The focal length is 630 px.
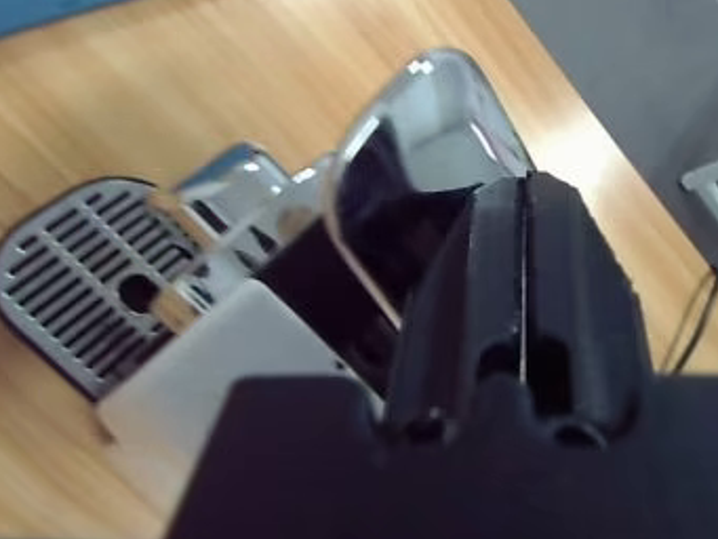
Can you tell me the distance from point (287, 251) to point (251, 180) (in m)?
0.037

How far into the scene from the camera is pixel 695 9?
1.986 meters

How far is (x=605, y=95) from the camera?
166.4 centimetres

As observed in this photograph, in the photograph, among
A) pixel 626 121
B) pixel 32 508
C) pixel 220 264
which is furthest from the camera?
pixel 626 121

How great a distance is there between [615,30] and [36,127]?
1.816 meters

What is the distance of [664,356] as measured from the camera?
47.6cm

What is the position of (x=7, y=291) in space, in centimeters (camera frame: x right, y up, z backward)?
(-13.8, -0.8, -28.7)

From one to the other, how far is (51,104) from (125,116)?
0.102 ft

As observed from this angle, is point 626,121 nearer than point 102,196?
No

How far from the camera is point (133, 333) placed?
30.2 centimetres

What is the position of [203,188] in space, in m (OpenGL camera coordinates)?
(-0.038, 0.021, -0.170)

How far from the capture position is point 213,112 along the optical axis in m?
0.365

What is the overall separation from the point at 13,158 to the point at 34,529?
0.161m

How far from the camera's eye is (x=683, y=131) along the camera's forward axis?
178.5 cm

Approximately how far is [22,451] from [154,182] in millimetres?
133

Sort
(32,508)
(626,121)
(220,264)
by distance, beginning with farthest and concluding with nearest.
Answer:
1. (626,121)
2. (32,508)
3. (220,264)

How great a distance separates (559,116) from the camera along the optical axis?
0.486 m

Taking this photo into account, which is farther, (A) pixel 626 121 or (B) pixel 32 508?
(A) pixel 626 121

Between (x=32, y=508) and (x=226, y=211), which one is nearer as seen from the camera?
(x=226, y=211)

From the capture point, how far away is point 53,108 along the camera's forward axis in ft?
1.092

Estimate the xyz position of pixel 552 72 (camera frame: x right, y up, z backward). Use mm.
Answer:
(158, 164, -493)

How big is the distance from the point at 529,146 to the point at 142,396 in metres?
0.378

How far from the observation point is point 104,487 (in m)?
0.308
